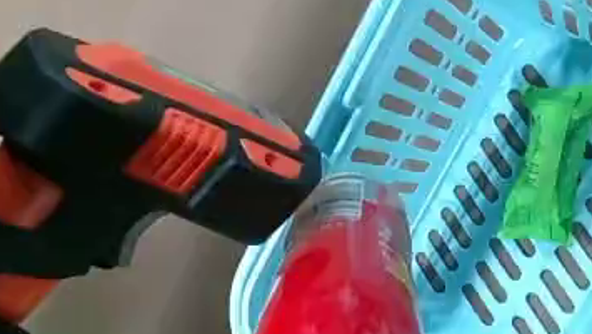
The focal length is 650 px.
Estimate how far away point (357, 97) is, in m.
0.381
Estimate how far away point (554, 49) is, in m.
0.495
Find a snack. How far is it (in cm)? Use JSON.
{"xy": [547, 159], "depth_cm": 46.1}
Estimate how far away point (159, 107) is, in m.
0.187
